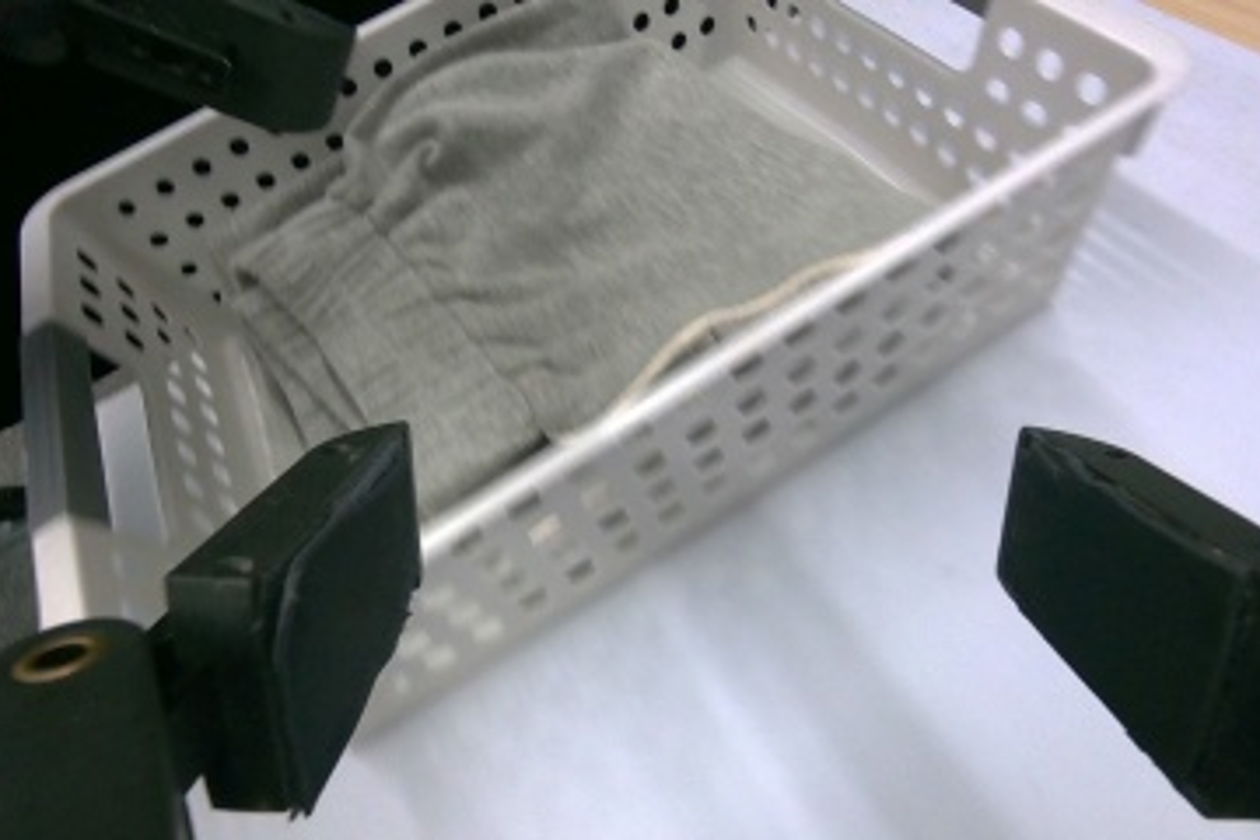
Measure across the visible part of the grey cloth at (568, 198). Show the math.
Real size ≈ 20.8 cm
Opposite edges: (277, 379), (729, 99)
Size in pixels = √((729 - 277)² + (379 - 99)²) = 532 px
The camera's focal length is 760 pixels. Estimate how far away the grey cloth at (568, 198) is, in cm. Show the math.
Depth = focal length × real size / size in pixels = 760 × 20.8 / 532 = 29.7 cm
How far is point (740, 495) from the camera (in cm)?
22.8
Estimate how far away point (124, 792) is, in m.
0.046
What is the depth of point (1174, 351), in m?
0.230
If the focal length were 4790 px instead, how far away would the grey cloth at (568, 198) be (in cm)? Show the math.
Depth = focal length × real size / size in pixels = 4790 × 20.8 / 532 = 187.3 cm
